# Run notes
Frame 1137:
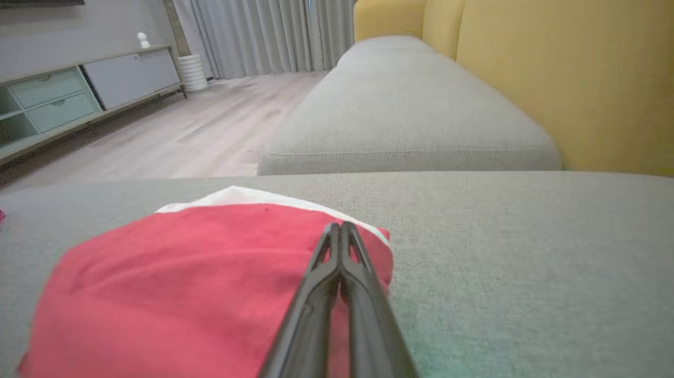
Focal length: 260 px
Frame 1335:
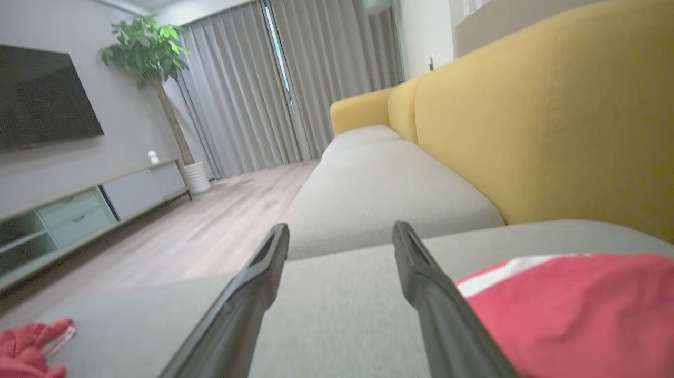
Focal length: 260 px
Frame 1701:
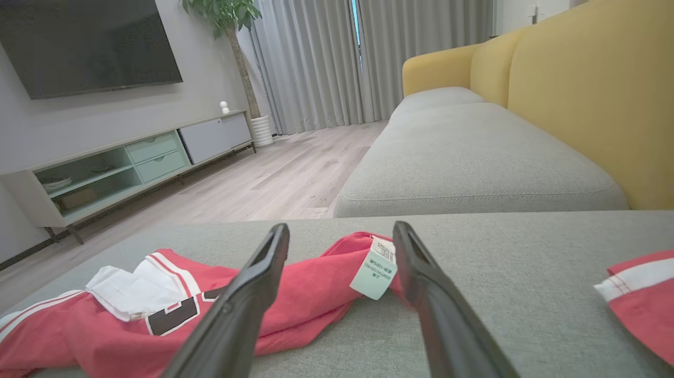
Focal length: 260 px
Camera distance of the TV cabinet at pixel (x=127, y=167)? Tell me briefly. 1.782 metres, roughly.
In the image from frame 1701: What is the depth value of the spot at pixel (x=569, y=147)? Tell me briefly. Looks like 0.584 metres.
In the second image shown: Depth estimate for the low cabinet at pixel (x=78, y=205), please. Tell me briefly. Depth: 1.768 metres.
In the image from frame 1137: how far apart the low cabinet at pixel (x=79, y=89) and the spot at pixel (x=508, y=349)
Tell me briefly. Close to 2.521 metres.
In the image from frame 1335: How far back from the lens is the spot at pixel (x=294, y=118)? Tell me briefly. Estimated at 3.535 metres.
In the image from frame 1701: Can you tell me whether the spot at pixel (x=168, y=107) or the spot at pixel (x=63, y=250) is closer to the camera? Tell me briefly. The spot at pixel (x=63, y=250), it seems.
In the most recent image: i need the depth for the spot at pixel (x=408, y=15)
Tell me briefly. Looks like 2.889 metres.
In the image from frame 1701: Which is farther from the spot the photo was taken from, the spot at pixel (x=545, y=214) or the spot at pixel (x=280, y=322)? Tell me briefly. Looks like the spot at pixel (x=545, y=214).
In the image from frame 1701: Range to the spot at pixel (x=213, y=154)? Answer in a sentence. That's 2.463 metres.
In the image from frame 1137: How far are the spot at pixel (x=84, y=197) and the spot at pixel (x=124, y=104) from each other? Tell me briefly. About 2.236 metres.
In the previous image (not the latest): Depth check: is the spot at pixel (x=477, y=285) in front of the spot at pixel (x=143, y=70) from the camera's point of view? Yes
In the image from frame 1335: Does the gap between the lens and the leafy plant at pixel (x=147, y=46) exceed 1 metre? Yes
